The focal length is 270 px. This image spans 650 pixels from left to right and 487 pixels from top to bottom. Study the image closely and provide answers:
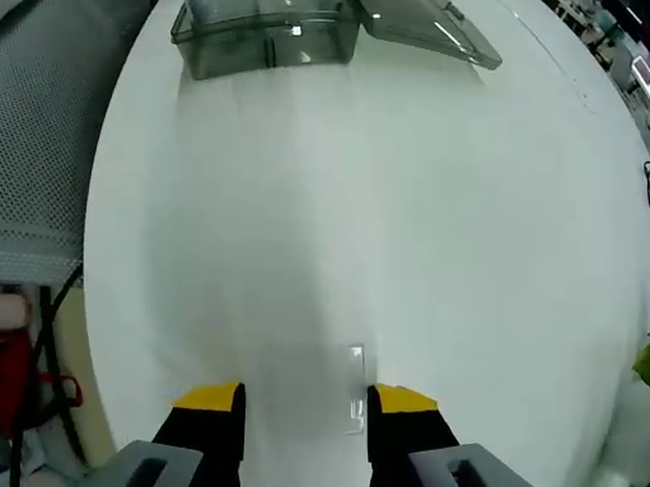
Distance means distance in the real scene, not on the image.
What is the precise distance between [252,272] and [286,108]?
0.10 m

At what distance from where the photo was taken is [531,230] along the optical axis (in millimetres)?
147

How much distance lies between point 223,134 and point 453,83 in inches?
7.00

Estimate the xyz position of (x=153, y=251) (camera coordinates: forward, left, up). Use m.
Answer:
(0.126, 0.093, -0.002)

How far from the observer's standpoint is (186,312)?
120mm

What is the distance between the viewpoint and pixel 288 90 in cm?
15.4

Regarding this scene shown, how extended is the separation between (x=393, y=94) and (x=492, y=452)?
252 mm

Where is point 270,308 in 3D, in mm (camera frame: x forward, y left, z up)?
(124, 26, -31)

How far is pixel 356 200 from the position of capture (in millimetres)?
140

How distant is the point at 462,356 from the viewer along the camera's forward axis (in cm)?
12.6

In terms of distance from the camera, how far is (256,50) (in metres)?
0.12

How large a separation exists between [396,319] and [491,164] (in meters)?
0.13

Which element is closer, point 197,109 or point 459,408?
point 459,408

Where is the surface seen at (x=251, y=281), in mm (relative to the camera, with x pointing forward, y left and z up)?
(127, 36, -18)

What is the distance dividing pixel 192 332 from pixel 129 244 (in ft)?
0.21

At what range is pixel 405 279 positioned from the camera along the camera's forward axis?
0.435ft

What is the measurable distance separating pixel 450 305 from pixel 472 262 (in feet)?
0.10

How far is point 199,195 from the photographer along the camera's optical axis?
0.441 ft

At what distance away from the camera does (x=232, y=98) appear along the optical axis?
15.0 cm

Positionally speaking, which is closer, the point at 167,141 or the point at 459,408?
the point at 459,408
